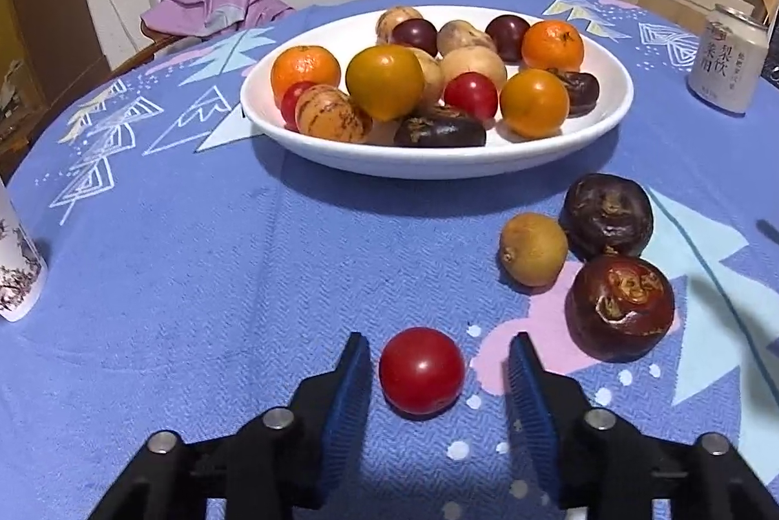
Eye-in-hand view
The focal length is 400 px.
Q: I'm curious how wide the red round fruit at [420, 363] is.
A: About 2.5 cm.
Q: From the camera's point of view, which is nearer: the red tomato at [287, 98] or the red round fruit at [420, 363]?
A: The red round fruit.
